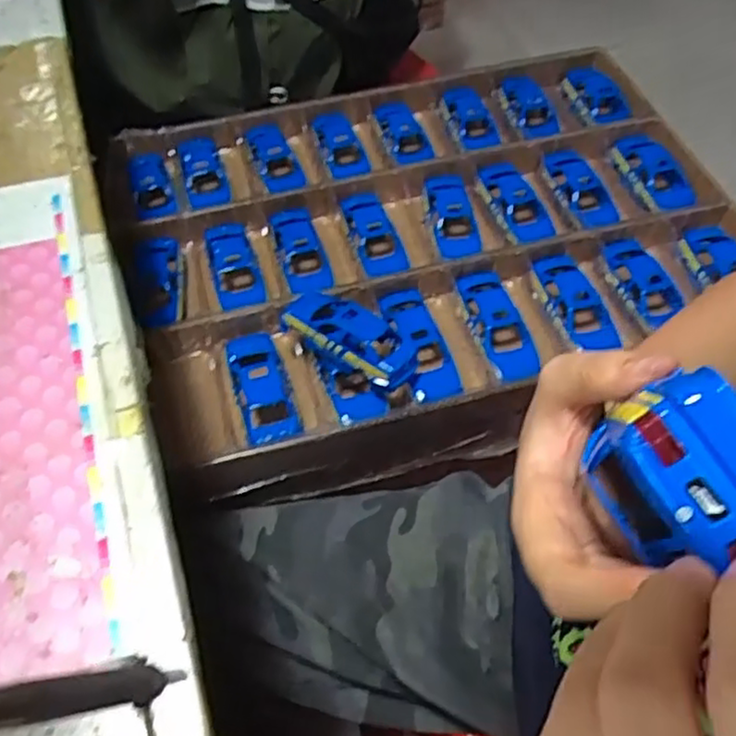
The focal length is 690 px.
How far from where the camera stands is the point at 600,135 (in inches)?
31.60

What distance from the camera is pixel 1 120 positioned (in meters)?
0.503

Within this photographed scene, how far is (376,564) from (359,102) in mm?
567

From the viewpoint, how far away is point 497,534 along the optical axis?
1.692 feet

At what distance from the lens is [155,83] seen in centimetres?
87.8

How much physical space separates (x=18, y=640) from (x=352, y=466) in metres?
0.361

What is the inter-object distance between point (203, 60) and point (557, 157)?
442mm

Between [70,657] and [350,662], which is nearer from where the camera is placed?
[70,657]

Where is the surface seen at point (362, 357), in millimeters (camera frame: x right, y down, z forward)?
(-4, -9, 601)

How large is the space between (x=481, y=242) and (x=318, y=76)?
38.3 cm

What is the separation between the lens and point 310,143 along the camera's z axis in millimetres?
809

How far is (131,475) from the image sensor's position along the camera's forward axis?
1.143 ft

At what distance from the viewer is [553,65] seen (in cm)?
89.7

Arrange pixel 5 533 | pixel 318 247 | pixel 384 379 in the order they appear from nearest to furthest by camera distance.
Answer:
pixel 5 533, pixel 384 379, pixel 318 247

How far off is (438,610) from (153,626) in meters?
0.263

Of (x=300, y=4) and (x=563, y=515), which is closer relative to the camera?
(x=563, y=515)

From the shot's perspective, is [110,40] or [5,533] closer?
[5,533]

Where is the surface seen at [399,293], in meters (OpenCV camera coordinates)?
(0.031, -0.073, 0.677)

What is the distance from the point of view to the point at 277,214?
2.418ft

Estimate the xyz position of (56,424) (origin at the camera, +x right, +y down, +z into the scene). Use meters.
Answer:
(-0.167, 0.030, 0.367)

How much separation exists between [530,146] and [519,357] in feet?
0.957

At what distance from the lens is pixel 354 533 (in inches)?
21.42

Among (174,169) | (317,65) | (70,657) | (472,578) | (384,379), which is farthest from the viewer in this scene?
(317,65)
